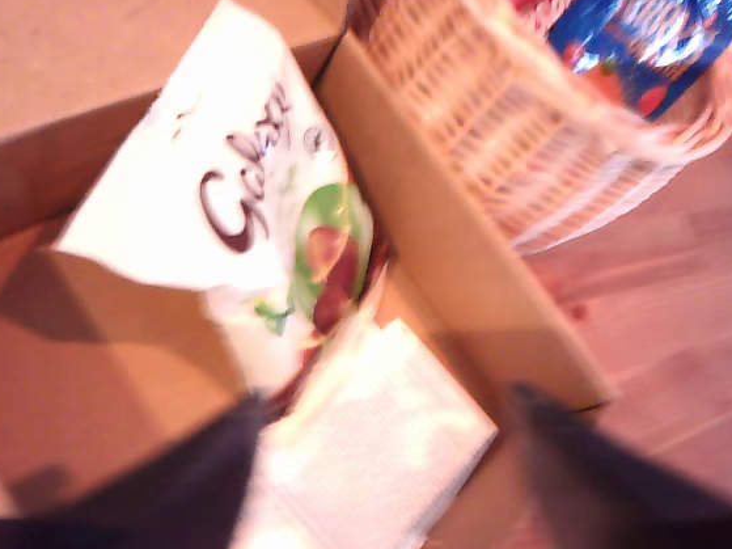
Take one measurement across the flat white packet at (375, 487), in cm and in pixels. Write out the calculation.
True span ~ 8.3 cm
Edges: (279, 422), (432, 526)
Span in the image = sqrt((432 - 279)**2 + (526 - 422)**2) = 185 px
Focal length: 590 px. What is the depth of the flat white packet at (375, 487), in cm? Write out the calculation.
Distance = focal length * true span / span in the image = 590 * 8.3 / 185 = 26.5 cm
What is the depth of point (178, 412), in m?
0.232
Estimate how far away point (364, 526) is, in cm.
24.7
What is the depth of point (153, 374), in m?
0.233
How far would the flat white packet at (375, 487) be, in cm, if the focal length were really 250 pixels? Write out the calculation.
Distance = focal length * true span / span in the image = 250 * 8.3 / 185 = 11.2 cm
